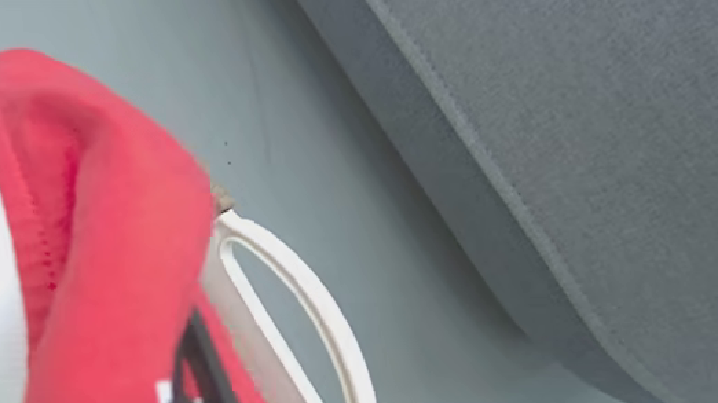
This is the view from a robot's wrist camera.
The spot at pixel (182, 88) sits 50.0 centimeters from the camera.
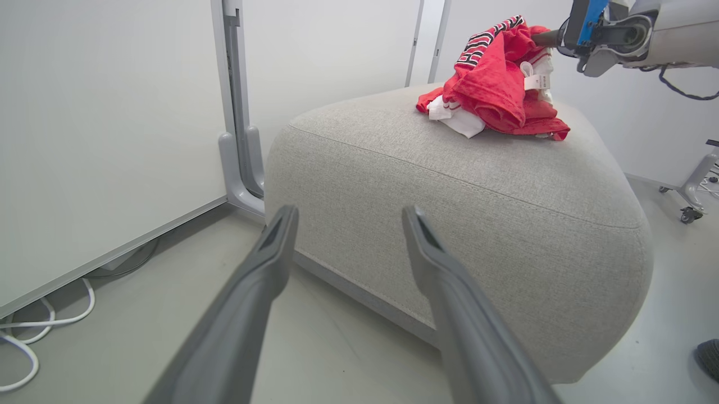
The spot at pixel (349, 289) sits 48.9 centimeters from the camera.
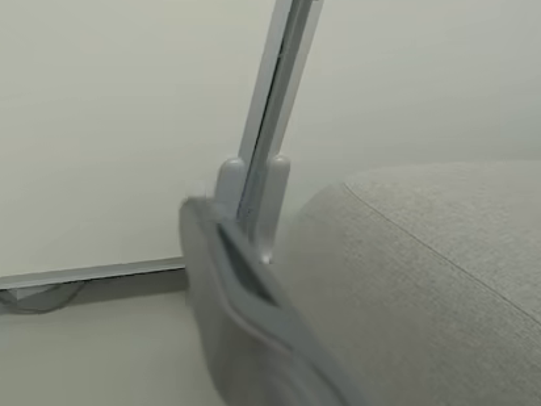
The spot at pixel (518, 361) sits 51.7 centimeters from the camera.
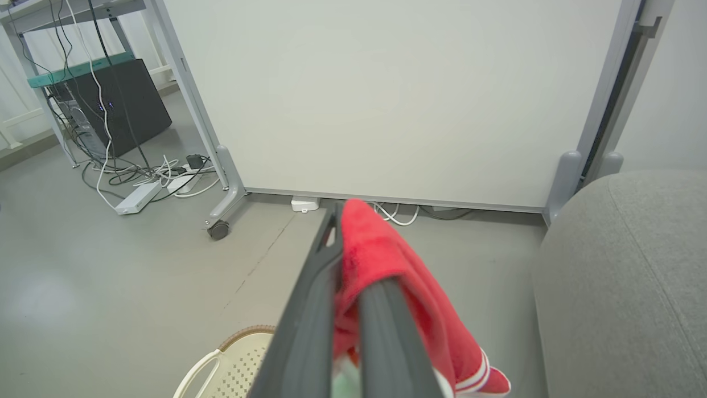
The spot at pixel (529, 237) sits 74.5 centimeters from the camera.
